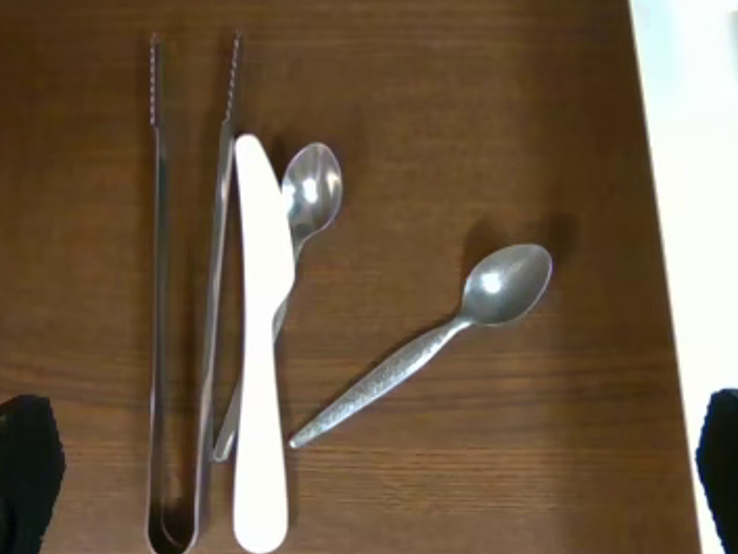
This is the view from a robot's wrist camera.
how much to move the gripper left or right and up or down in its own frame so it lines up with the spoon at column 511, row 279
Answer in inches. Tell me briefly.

Shift 2.1 in right and 3.3 in down.

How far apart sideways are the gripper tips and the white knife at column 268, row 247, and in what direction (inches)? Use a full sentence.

The off-center distance of the white knife at column 268, row 247 from the gripper centerline is 2.0 in left.

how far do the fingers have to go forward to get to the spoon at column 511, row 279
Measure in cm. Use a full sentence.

The remaining forward travel before the fingers are even with the spoon at column 511, row 279 is 16.4 cm.

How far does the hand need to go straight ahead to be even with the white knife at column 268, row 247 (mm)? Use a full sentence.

The axial distance from the jaws to the white knife at column 268, row 247 is 188 mm.

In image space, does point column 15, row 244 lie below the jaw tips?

No.

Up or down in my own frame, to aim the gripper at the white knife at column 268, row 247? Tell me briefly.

Move down.

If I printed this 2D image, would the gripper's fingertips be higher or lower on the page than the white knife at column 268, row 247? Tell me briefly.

The gripper's fingertips are lower in the 2D image.

